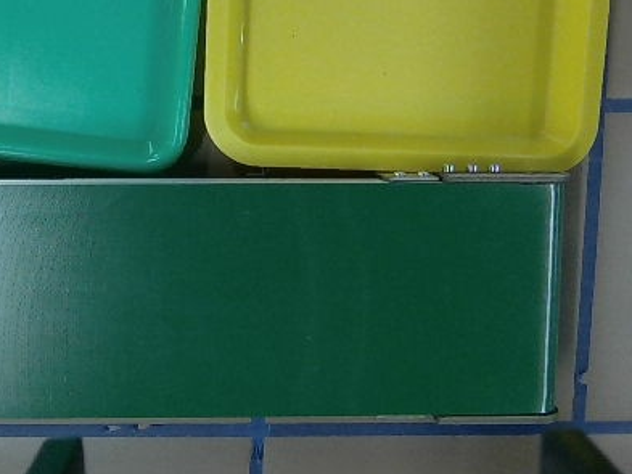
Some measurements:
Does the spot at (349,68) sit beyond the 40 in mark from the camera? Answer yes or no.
no
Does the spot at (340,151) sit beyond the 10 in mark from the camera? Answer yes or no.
yes
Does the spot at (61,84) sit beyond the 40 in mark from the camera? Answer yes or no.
no
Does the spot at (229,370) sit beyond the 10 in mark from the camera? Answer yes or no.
yes
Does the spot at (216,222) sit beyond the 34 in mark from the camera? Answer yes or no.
no
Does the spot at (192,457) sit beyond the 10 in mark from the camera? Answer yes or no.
yes
